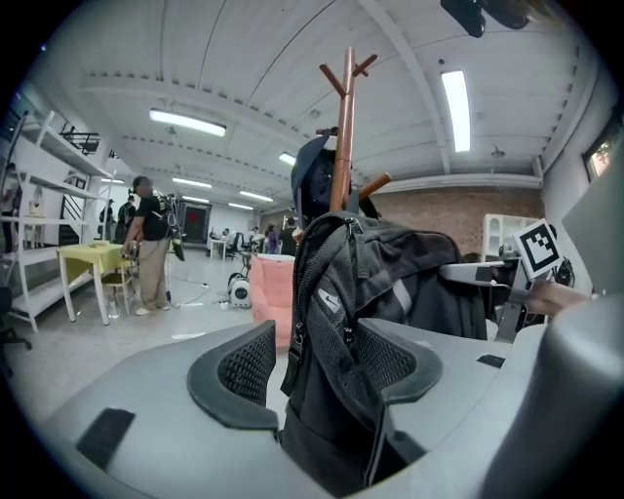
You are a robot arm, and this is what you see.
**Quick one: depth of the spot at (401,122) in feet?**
5.0 feet.

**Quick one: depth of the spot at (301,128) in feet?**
6.6 feet.

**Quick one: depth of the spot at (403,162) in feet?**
8.0 feet.

